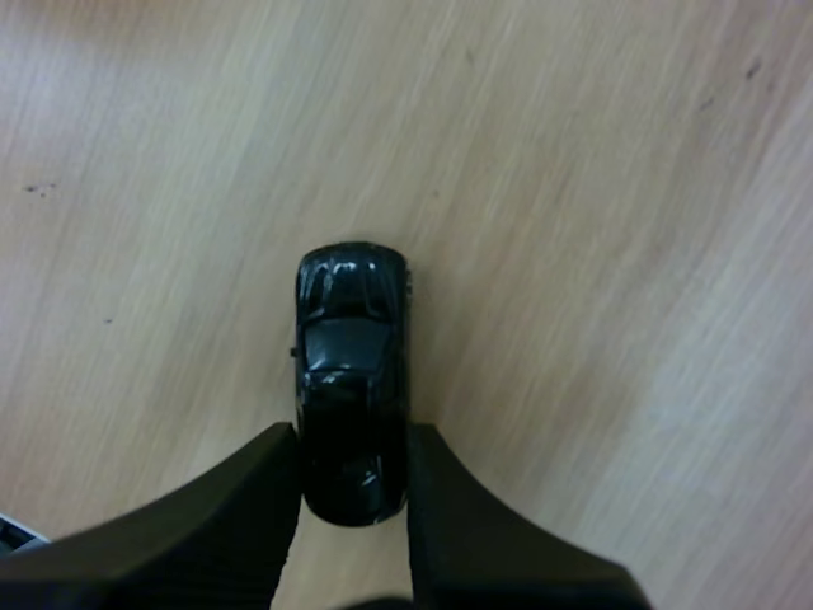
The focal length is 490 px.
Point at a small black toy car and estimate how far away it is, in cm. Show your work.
Position in the image: (349, 369)
Edge pixels: (348, 526), (352, 242)
Size in pixels = √((352 - 348)² + (526 - 242)²) = 284 px
Physical size ≈ 6.7 cm
Depth = focal length · physical size / size in pixels = 490 · 6.7 / 284 = 11.6 cm
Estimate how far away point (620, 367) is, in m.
0.127
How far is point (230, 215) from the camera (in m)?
0.137
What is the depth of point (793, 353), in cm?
12.0
